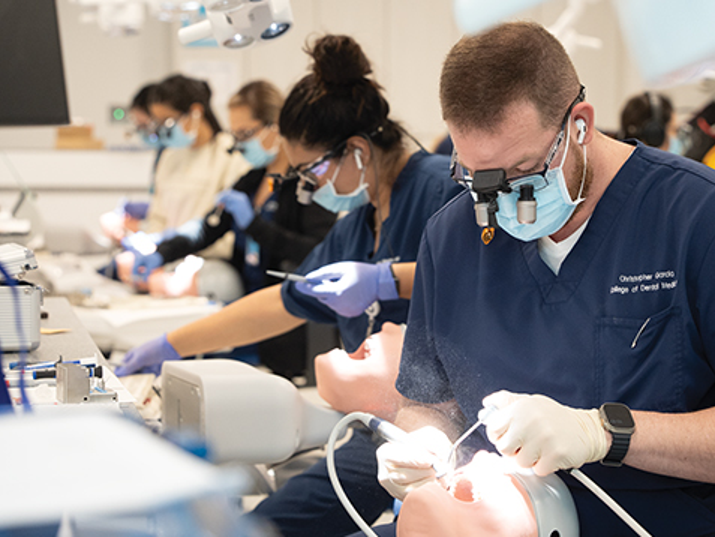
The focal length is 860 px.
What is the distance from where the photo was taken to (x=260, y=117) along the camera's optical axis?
3811mm

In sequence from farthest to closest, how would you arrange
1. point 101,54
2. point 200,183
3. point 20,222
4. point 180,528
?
point 101,54 → point 200,183 → point 20,222 → point 180,528

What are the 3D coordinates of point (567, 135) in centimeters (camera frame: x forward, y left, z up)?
(133, -33, 21)

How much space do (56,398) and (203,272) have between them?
2.24 meters

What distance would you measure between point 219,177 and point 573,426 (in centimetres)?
344

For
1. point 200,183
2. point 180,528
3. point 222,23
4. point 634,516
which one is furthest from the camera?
point 200,183

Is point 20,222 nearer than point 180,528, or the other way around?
point 180,528

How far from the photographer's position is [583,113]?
1332mm

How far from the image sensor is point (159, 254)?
12.5 ft

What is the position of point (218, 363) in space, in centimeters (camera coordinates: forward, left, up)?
(148, 24, -16)

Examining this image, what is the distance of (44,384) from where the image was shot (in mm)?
1445

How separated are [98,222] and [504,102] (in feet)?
19.3

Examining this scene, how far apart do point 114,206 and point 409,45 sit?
2.79 metres

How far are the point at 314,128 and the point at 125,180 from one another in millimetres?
5078

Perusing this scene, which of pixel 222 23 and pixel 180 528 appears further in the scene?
pixel 222 23

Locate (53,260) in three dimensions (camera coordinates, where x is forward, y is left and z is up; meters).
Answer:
(4.29, 1.49, 0.04)

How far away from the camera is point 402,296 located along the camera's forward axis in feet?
6.31

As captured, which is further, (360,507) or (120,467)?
(360,507)

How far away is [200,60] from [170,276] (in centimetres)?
407

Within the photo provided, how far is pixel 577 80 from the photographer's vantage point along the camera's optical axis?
4.51 feet

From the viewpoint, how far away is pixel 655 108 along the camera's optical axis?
4255 mm

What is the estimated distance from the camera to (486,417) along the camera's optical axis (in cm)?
118

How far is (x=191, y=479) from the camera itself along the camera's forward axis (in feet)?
1.55
